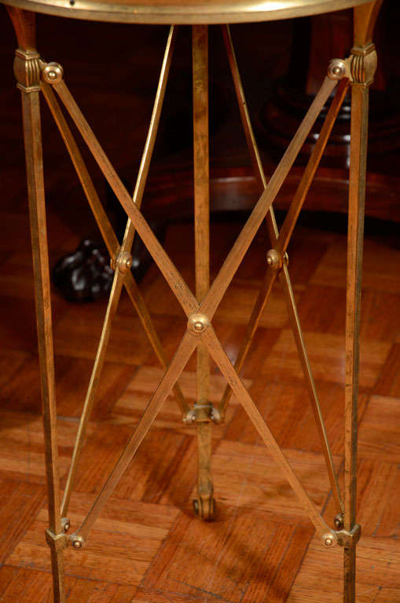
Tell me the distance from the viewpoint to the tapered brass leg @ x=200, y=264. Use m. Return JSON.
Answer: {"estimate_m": 1.70}
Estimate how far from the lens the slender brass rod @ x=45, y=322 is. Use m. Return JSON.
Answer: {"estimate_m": 1.55}
